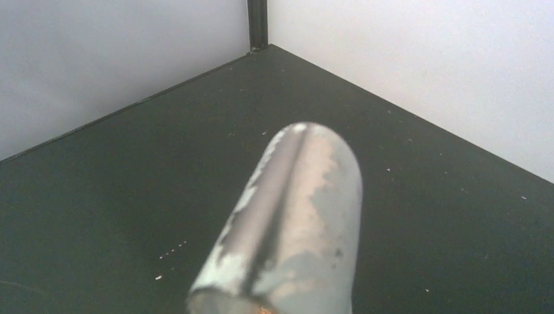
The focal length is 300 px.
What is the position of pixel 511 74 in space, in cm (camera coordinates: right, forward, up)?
(28.3, 35.9, 10.0)

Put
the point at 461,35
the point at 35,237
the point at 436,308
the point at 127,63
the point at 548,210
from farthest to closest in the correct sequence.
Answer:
the point at 127,63, the point at 461,35, the point at 548,210, the point at 35,237, the point at 436,308

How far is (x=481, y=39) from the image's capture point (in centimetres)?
36.6

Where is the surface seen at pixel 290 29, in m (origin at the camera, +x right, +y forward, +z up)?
(0.028, 0.596, 0.251)

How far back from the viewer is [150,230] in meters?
0.318

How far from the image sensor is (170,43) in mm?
537

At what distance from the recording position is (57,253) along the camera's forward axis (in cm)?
30.0

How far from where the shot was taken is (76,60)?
1.472 ft

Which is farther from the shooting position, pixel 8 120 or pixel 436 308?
pixel 8 120

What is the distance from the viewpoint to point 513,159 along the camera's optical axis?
0.403m

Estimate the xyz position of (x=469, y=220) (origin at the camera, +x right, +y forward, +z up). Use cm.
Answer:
(21.1, 32.5, -6.9)

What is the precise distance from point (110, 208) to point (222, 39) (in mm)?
407

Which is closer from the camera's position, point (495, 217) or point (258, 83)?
point (495, 217)

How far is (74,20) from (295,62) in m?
0.355

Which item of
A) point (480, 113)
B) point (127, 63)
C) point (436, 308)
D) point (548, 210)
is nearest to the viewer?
point (436, 308)

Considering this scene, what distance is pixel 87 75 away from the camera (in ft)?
1.534

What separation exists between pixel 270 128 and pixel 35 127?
35.4 centimetres

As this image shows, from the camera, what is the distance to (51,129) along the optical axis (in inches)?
18.28

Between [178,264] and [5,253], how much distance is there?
0.589 feet

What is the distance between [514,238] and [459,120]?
186mm

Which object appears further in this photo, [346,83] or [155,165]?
[346,83]

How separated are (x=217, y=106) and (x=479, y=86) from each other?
368 millimetres

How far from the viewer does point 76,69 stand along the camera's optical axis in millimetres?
453
